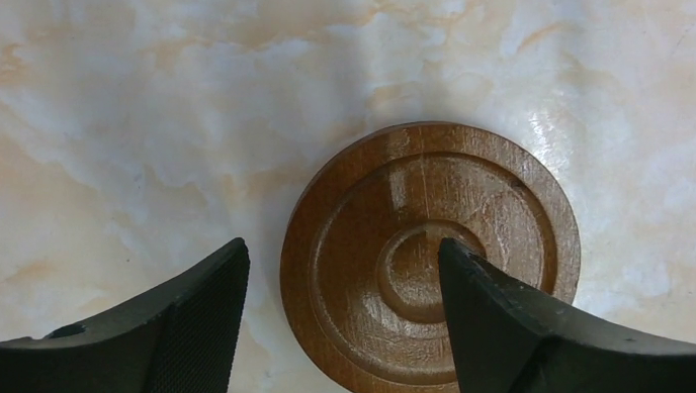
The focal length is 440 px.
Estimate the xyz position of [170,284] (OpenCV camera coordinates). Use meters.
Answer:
(-0.042, 0.021, 0.102)

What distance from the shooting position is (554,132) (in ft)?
0.52

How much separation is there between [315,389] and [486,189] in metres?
0.10

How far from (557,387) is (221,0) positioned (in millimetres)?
143

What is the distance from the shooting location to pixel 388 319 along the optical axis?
0.17 m

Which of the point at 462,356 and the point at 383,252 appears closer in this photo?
the point at 462,356

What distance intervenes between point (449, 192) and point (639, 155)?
2.92 inches

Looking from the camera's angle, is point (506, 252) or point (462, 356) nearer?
point (462, 356)

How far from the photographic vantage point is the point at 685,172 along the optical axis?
165 millimetres

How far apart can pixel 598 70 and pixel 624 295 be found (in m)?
0.09

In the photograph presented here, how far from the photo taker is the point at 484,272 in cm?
11.2

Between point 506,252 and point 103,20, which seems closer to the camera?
point 103,20

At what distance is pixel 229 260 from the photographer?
121mm

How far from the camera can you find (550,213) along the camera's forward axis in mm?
163

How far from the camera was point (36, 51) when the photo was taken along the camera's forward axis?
0.14m

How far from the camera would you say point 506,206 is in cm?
16.0

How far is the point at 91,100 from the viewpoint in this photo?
14.8cm

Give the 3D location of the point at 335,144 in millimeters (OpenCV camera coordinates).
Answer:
(-5, -18, 156)

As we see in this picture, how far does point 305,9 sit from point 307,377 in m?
0.14

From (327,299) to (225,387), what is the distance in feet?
0.17

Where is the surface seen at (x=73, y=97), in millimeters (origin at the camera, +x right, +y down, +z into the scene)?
(-94, -34, 148)
